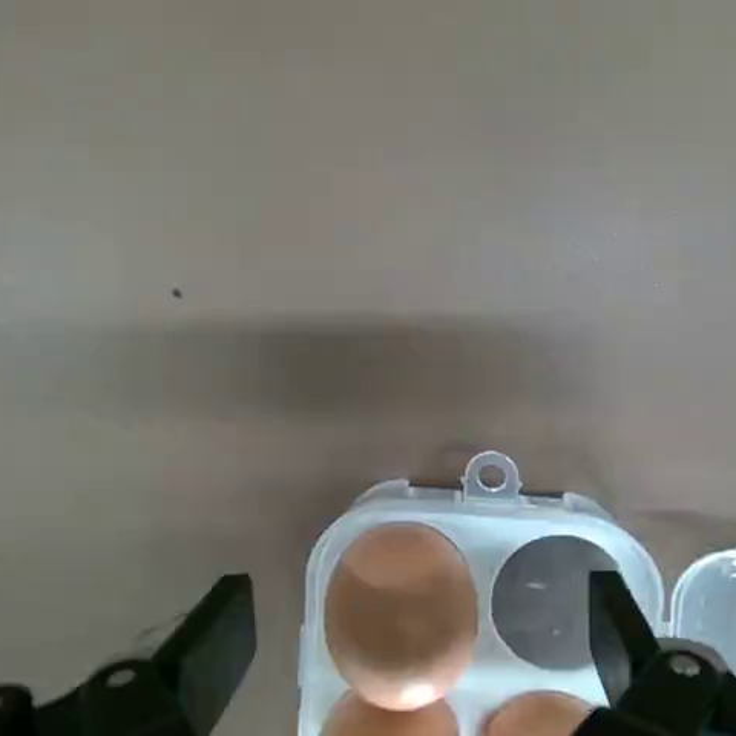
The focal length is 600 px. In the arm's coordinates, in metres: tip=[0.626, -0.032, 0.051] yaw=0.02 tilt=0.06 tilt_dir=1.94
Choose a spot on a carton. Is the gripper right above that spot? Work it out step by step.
Carton: at (480, 615)
Where the gripper would land: (427, 570)
Error right in the image ≈ 0.015 m
Error up in the image ≈ -0.019 m
Image right, in the arm's axes = (cos(yaw), sin(yaw)) = (cos(0.02), sin(0.02)) = (1.000, 0.020)
Image up, in the arm's axes = (-sin(yaw), cos(yaw)) = (-0.020, 1.000)
Move = error right × image right + error up × image up = 0.015 × (1.000, 0.020) + (-0.019) × (-0.020, 1.000) = (0.015, -0.019) m
Target = tip + move = (0.626, -0.032) + (0.015, -0.019) = (0.641, -0.051) m
Length of the move = √(0.015² + (-0.019)²) = 0.024 m
Lined up (within 0.02 m)? 0.024 ≥ 0.02, so no
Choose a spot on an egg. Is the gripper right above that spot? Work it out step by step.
Egg: at (397, 615)
Where the gripper would land: (427, 570)
Error right in the image ≈ -0.007 m
Error up in the image ≈ -0.009 m
Image right, in the arm's axes = (cos(yaw), sin(yaw)) = (cos(0.02), sin(0.02)) = (1.000, 0.020)
Image up, in the arm's axes = (-sin(yaw), cos(yaw)) = (-0.020, 1.000)
Move = error right × image right + error up × image up = -0.007 × (1.000, 0.020) + (-0.009) × (-0.020, 1.000) = (-0.007, -0.009) m
Target = tip + move = (0.626, -0.032) + (-0.007, -0.009) = (0.619, -0.041) m
Length of the move = √((-0.007)² + (-0.009)²) = 0.011 m
Lined up (within 0.02 m)? 0.011 < 0.02, so yes
